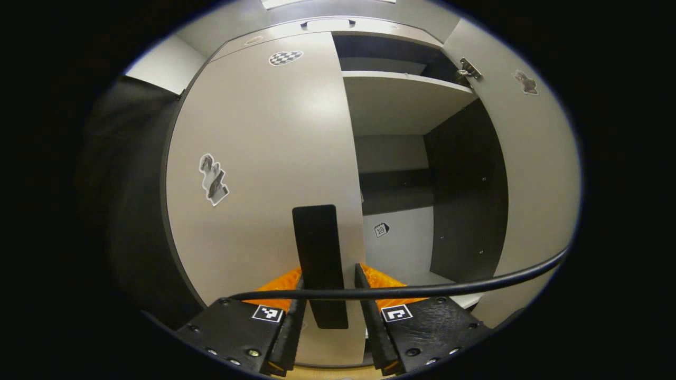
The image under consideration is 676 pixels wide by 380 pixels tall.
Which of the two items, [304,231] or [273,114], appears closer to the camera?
[304,231]

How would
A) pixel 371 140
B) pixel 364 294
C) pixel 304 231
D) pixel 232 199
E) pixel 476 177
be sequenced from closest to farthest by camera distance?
pixel 364 294, pixel 304 231, pixel 232 199, pixel 476 177, pixel 371 140

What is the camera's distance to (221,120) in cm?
14.6

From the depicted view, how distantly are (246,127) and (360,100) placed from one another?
0.181 meters

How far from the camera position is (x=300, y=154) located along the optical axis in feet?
0.485

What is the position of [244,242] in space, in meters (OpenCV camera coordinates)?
(-0.092, 0.058, 0.145)

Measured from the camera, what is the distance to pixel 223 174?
0.476 feet

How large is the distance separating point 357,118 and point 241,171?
0.818ft

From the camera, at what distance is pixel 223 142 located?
0.146 m

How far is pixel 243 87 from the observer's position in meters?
0.148

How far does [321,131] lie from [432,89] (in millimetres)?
202

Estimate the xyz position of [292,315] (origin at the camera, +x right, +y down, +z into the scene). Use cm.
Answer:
(-2.4, 7.7, 6.7)

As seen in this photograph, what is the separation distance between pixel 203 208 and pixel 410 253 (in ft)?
1.564

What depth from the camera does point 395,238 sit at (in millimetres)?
410

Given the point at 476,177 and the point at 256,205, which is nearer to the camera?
the point at 256,205

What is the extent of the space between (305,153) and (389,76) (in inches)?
6.68

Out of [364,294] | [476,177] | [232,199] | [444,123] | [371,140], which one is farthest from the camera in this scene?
[371,140]

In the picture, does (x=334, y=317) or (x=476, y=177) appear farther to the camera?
(x=476, y=177)

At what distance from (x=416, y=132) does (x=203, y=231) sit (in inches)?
19.45

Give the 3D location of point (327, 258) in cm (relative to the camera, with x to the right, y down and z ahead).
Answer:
(-0.6, 5.6, 11.4)

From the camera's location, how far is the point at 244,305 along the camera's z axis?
0.209 ft

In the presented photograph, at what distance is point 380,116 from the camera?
0.976ft

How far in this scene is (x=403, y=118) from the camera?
30.4 cm
